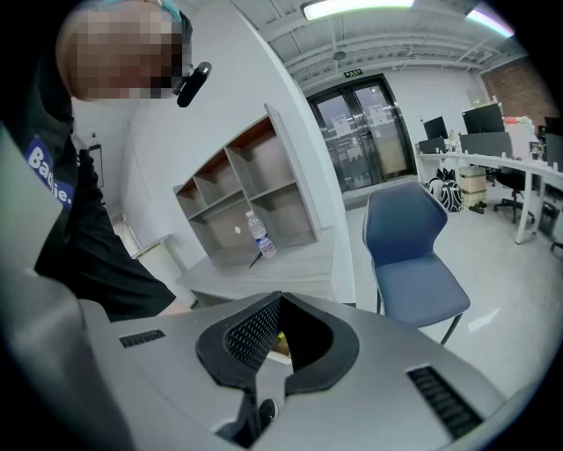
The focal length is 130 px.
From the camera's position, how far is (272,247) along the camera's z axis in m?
0.602

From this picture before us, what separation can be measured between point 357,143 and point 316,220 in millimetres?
3021

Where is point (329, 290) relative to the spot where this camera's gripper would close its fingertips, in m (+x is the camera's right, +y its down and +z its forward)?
(0.130, 0.116, 0.215)

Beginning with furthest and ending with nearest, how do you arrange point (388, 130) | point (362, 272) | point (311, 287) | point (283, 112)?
point (388, 130) → point (362, 272) → point (283, 112) → point (311, 287)

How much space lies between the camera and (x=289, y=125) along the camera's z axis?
0.508 m

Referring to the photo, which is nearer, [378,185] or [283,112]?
[283,112]

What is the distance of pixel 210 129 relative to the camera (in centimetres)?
63.2

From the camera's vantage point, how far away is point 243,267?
611mm

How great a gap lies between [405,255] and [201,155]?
1.326 meters

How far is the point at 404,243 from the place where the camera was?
0.519 metres

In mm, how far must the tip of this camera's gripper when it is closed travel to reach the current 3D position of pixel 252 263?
530

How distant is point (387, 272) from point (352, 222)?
194.4cm

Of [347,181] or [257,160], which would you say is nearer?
[257,160]

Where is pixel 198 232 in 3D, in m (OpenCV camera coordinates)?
(-0.643, 0.045, 0.917)

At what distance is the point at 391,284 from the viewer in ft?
1.639

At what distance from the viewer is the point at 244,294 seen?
43.0cm

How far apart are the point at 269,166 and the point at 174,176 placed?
2.976 feet

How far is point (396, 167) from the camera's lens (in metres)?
2.219

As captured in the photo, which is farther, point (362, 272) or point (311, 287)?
point (362, 272)

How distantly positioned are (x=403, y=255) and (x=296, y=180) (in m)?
0.650

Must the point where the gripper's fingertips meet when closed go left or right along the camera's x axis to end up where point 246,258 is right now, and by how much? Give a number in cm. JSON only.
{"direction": "left", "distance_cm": 18.4}

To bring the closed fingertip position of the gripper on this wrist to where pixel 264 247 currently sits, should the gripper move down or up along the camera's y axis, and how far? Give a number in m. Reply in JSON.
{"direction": "down", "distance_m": 0.043}

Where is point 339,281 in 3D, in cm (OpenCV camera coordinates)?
(41.0, 40.2, 88.8)

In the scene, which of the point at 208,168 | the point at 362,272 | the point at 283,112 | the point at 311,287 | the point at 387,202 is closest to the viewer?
the point at 311,287

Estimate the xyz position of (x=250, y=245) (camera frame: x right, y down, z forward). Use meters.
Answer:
(-0.209, 0.123, 0.840)

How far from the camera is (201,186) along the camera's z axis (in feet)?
2.277

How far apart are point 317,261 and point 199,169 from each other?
29.33 inches
